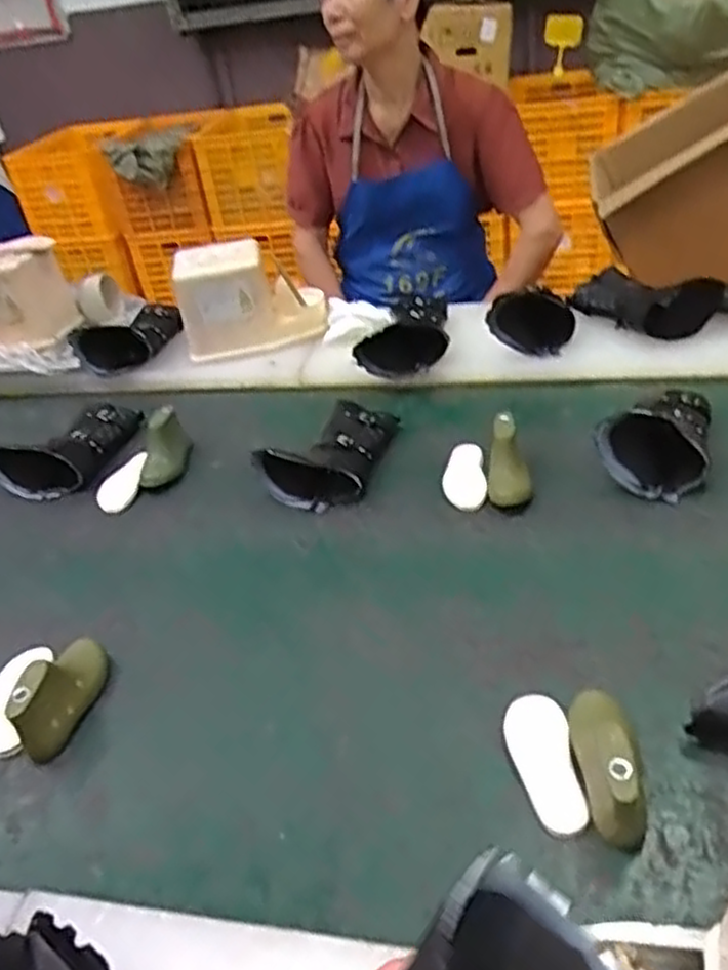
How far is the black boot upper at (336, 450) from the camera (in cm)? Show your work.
Endpoints: (272, 496), (399, 420)
Physical size: about 20.6 cm
Size in the image = sqrt((399 - 272)^2 + (496 - 420)^2) = 148 px
Focal length: about 780 px
Depth = focal length * physical size / size in the image = 780 * 20.6 / 148 = 108.6 cm
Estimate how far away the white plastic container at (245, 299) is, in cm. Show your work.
Endpoints: (182, 323), (323, 295)
Physical size: about 24.2 cm
Size in the image = sqrt((323 - 182)^2 + (323 - 295)^2) = 144 px
Depth = focal length * physical size / size in the image = 780 * 24.2 / 144 = 131.1 cm
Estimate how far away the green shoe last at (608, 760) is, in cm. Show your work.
Endpoints: (587, 689), (634, 850)
Physical size: about 14.0 cm
Size in the image = sqrt((634 - 587)^2 + (850 - 689)^2) = 168 px
Depth = focal length * physical size / size in the image = 780 * 14.0 / 168 = 65.0 cm
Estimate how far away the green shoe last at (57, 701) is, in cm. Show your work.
Endpoints: (96, 641), (23, 750)
Physical size: about 13.0 cm
Size in the image = sqrt((96 - 23)^2 + (750 - 641)^2) = 131 px
Depth = focal length * physical size / size in the image = 780 * 13.0 / 131 = 77.4 cm
